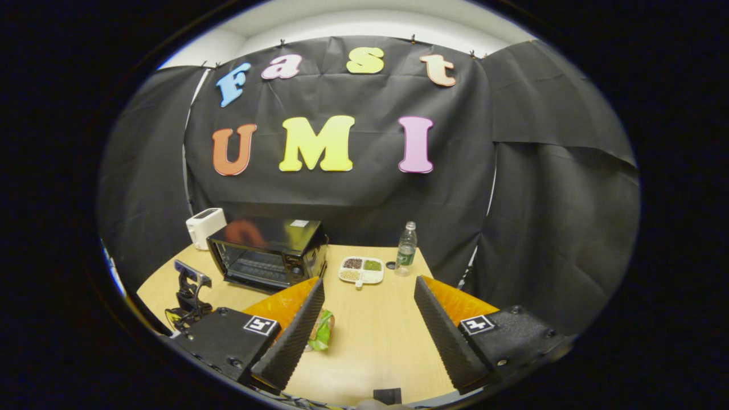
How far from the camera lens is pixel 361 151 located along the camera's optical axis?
2.533ft

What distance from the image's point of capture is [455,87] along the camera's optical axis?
0.648m

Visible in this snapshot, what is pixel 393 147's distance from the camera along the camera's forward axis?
758mm

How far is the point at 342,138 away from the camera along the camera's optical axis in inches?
29.91

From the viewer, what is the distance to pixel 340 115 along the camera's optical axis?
72.8 centimetres

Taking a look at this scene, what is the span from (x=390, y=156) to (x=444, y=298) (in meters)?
0.747

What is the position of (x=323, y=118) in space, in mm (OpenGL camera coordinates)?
(-193, 473, -725)

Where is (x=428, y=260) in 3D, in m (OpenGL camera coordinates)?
(0.336, -0.314, -0.903)

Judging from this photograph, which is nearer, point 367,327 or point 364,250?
point 367,327

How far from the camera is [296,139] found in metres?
0.741

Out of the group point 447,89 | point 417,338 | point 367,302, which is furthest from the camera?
point 447,89

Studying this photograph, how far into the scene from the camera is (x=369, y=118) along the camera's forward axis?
2.399 ft

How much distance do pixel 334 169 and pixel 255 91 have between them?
704mm

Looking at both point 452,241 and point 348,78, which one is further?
point 452,241

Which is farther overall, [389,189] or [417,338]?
[389,189]

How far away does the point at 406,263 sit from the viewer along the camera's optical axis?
57.8 centimetres

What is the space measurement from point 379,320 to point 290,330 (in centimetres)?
44.4

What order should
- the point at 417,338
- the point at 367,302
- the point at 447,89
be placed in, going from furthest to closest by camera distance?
the point at 447,89, the point at 367,302, the point at 417,338

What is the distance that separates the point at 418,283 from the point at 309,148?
0.791 metres

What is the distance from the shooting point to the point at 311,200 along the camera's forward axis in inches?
32.30

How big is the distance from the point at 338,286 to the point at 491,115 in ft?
3.776

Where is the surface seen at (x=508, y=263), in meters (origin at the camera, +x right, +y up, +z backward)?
(0.654, -0.281, -0.599)

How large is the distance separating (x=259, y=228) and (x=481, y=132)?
109.2 centimetres
